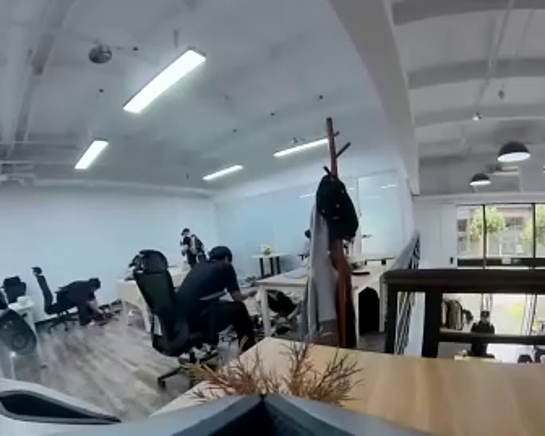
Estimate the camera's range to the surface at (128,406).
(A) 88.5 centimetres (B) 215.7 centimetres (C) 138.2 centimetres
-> (C) 138.2 centimetres
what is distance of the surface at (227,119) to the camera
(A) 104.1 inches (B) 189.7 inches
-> (B) 189.7 inches
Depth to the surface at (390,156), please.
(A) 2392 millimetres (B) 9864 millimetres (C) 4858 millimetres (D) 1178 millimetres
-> (C) 4858 millimetres
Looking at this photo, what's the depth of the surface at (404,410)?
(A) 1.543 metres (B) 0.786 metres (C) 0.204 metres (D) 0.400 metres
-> (D) 0.400 metres
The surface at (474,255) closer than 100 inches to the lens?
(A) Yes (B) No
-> (B) No
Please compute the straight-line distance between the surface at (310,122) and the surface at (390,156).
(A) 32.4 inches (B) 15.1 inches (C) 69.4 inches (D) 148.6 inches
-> (C) 69.4 inches
